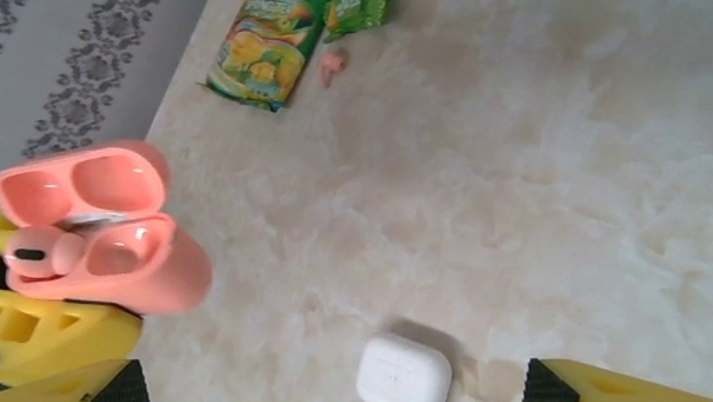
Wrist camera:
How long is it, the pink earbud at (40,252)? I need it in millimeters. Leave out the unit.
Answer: 21
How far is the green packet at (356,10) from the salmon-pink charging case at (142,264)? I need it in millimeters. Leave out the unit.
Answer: 346
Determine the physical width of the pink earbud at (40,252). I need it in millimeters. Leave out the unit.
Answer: 14
